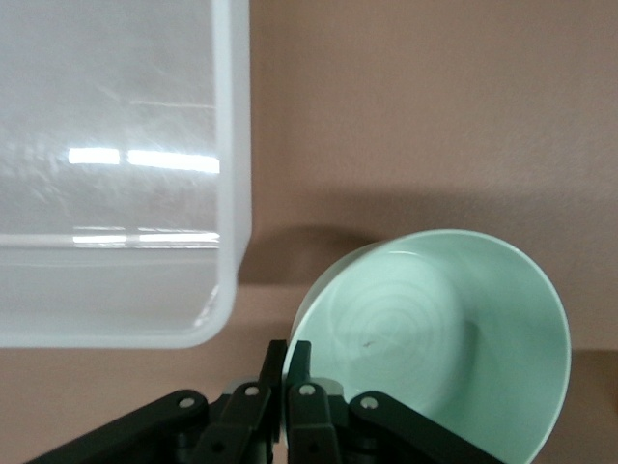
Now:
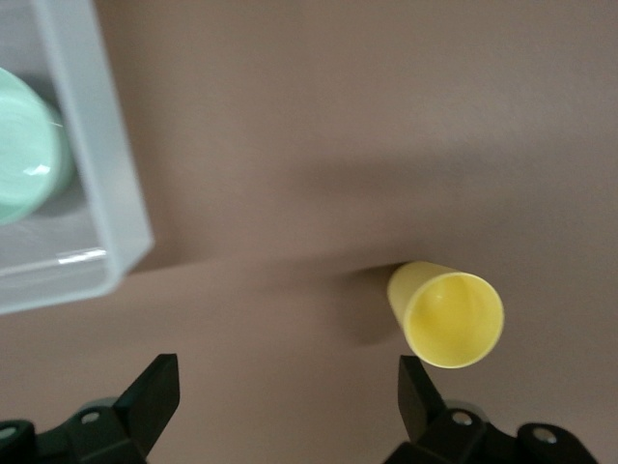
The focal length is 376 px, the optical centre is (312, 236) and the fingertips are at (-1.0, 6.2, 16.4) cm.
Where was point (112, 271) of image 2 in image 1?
[224, 293]
